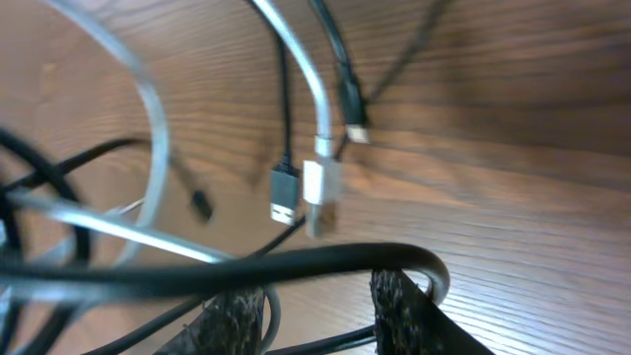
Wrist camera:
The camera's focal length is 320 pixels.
Along the camera's viewing axis, the surface at x=475, y=120 is 6.8 inches out.
In camera coordinates, the surface at x=183, y=175 has a depth of 13.5 inches.
The surface at x=258, y=312 is at a depth of 3.6 inches.
